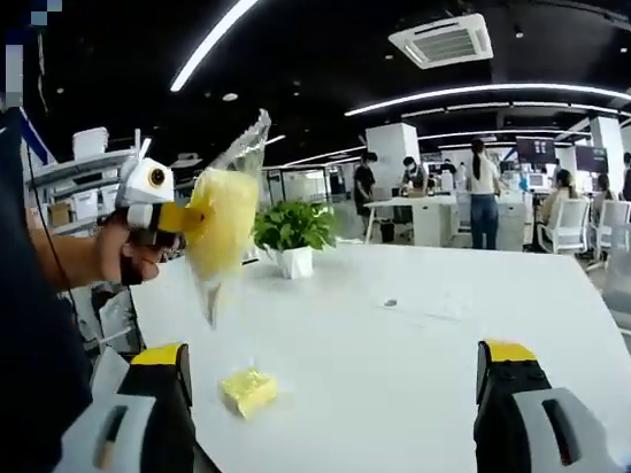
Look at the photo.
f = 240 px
measured depth of the point at (379, 183) ... 5.6 meters
sensor-to-point at (294, 241) distance ... 0.9 meters
the point at (307, 153) depth estimate ... 6.2 meters
the point at (269, 256)/the point at (474, 168) closer to camera ... the point at (269, 256)
the point at (278, 187) distance from lens ... 5.9 meters
